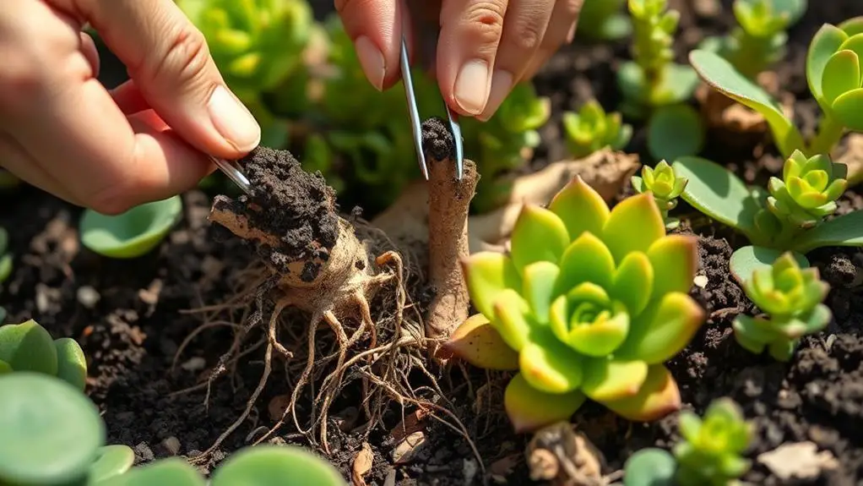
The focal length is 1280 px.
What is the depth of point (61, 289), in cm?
42.9
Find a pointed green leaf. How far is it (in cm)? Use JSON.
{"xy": [746, 96], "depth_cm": 36.9}
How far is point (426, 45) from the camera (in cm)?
45.6
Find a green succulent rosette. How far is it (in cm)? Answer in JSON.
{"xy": [584, 308], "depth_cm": 32.8}
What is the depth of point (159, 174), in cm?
35.3
